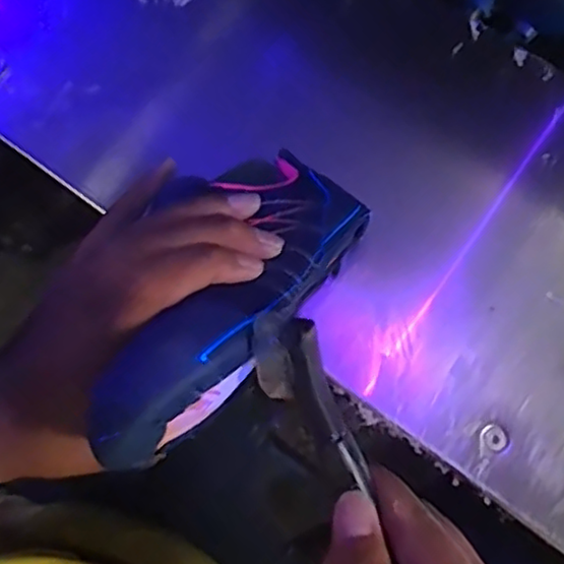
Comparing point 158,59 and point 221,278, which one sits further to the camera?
point 158,59

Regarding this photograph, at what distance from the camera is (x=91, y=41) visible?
1.458 feet

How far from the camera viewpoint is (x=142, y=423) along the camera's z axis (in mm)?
257

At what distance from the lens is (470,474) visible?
1.229ft

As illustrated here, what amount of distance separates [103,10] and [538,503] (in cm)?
40.8

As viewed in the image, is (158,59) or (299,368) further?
(158,59)

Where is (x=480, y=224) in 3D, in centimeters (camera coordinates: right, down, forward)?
(12.4, -3.7, 40.7)

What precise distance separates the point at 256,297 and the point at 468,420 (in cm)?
16.6

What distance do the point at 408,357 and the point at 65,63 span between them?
293mm

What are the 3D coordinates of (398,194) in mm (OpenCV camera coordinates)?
(77, -58, 427)

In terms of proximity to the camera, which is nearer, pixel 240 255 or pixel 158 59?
pixel 240 255

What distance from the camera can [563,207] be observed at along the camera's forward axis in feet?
1.300

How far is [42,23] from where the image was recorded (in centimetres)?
44.6

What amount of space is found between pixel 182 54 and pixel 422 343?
0.246 metres

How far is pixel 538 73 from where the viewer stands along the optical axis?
16.14 inches

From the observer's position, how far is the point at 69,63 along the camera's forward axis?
444mm

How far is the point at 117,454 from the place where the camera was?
26.1 centimetres

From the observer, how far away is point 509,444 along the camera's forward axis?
1.238ft

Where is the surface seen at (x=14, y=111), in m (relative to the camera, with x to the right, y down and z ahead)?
(-0.175, -0.114, 0.444)

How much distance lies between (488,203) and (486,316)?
0.236ft

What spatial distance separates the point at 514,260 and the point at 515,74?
12.2 centimetres
